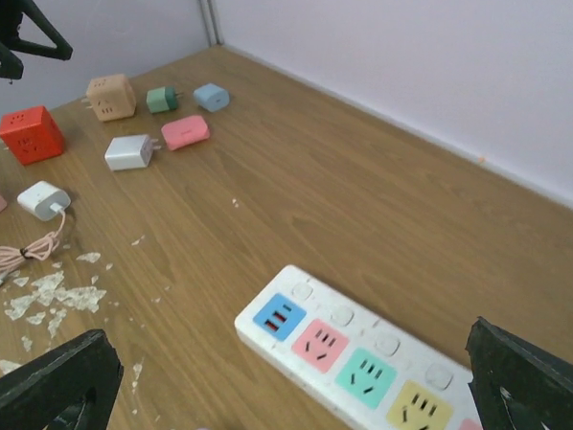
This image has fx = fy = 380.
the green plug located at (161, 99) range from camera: 0.625 m.
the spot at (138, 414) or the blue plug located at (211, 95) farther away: The blue plug located at (211, 95).
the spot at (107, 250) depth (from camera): 0.429 m.
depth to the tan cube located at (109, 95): 0.605 m.
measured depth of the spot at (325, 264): 0.383 m.
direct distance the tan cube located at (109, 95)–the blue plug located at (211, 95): 0.163 m.
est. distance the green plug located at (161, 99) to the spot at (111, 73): 0.238 m.
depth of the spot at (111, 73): 0.777 m.
